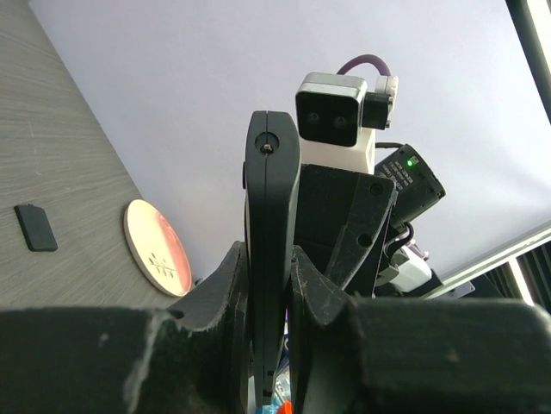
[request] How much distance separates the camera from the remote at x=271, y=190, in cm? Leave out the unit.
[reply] 8.3
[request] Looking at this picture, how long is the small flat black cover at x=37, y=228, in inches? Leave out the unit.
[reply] 2.4
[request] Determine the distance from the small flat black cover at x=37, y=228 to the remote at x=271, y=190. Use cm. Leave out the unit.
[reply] 41.4
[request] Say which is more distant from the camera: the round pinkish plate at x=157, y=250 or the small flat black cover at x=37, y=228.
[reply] round pinkish plate
